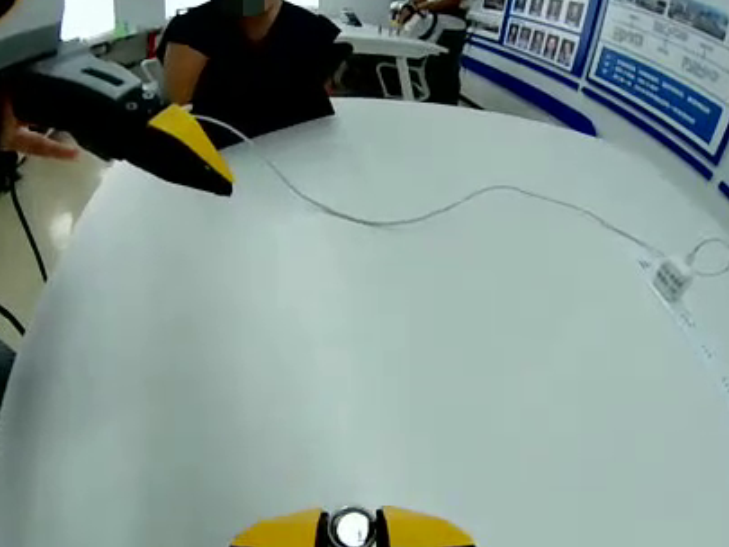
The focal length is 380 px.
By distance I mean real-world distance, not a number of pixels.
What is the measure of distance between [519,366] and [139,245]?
302mm

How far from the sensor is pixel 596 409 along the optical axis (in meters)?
0.203

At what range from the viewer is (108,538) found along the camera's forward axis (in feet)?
0.376

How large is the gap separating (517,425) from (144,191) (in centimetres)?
39.3

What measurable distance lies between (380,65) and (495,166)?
1885 millimetres

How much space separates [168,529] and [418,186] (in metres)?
0.365

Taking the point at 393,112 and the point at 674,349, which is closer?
the point at 674,349

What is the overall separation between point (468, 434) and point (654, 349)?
0.206 meters

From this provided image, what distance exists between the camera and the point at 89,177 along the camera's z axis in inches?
78.98

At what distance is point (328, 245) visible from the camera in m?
0.294

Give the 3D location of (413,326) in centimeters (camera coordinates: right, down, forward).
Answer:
(3.1, 3.3, 23.9)

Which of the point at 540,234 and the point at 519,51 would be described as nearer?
the point at 540,234

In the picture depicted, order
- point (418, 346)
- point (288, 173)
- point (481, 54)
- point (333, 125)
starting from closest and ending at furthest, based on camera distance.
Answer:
point (418, 346) < point (288, 173) < point (333, 125) < point (481, 54)

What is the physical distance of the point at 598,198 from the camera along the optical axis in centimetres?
46.7

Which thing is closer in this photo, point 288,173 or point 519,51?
point 288,173

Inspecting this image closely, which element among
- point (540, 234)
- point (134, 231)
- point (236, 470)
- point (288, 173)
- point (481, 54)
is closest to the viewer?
point (236, 470)

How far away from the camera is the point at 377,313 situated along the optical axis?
0.245 metres

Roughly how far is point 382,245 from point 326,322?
94 mm

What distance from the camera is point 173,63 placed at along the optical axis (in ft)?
2.190

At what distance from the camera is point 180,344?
8.19 inches

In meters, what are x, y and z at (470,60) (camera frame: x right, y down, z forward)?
(1.140, -2.360, 3.565)

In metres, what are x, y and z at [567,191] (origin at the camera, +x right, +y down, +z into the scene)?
(0.273, -0.120, 0.456)

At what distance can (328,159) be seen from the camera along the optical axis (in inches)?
16.52
